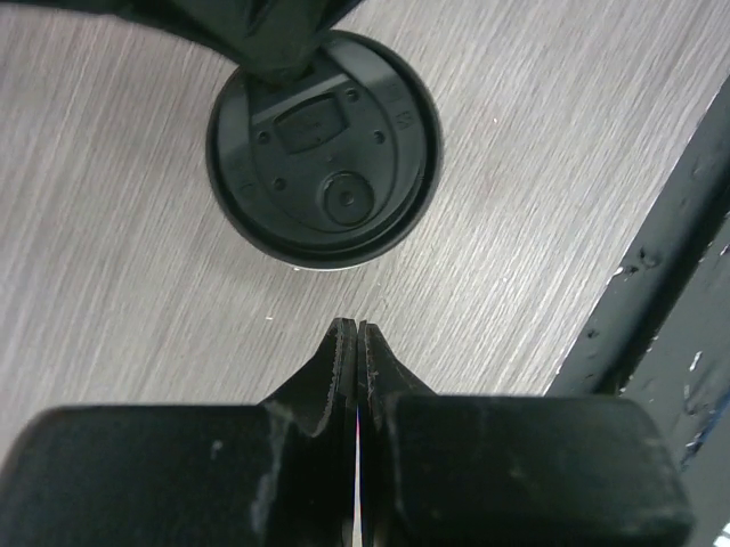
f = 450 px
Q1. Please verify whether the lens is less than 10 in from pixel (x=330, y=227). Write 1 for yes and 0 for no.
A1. 1

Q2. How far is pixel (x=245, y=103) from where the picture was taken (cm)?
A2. Around 15.5 cm.

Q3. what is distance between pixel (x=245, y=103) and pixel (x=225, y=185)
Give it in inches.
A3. They're about 1.2 in apart.

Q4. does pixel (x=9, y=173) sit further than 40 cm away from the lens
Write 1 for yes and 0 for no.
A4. 0

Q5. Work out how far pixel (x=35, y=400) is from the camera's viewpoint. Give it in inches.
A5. Its depth is about 11.0 in.

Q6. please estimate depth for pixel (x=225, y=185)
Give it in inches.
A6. That's 6.4 in.

